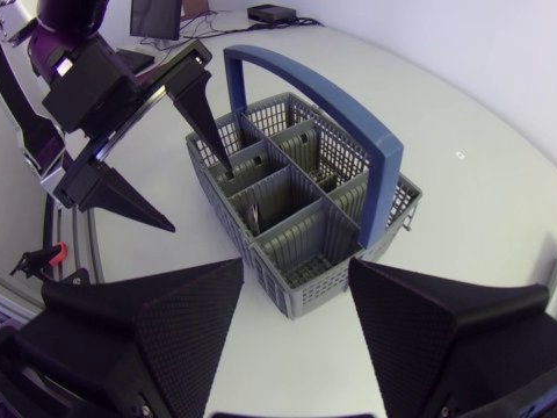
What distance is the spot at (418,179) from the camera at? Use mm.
Approx. 371 millimetres.
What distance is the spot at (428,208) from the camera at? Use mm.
Approx. 340 millimetres.
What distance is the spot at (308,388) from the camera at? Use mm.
Approx. 229 millimetres.
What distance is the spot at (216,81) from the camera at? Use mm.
Approx. 605 millimetres.
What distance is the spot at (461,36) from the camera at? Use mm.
Approx. 444 millimetres.
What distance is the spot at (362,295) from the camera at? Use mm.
Approx. 99 millimetres.
